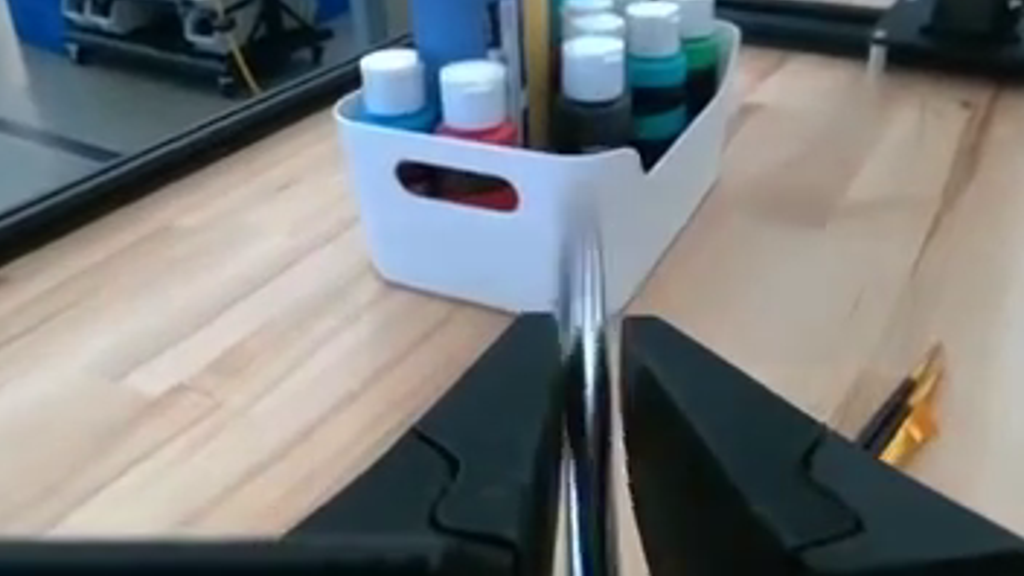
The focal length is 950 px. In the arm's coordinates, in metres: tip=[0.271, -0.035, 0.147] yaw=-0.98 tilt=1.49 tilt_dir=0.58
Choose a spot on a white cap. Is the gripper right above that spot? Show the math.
White cap: pixel (594, 74)
Spot straight below the gripper: below the image
Gap right in the image ~ 0.028 m
Gap up in the image ~ 0.294 m
Image right, in the arm's axes = (cos(yaw), sin(yaw)) = (cos(-0.98), sin(-0.98)) = (0.557, -0.830)
Image up, in the arm's axes = (-sin(yaw), cos(yaw)) = (0.830, 0.557)
Move = gap right * image right + gap up * image up = 0.028 * (0.557, -0.830) + 0.294 * (0.830, 0.557) = (0.260, 0.141) m
Goal = tip + move = (0.271, -0.035) + (0.260, 0.141) = (0.531, 0.106) m
Distance to move = sqrt(0.260**2 + 0.141**2) = 0.296 m
Lined up (within 0.02 m)? 0.296 >= 0.02, so no
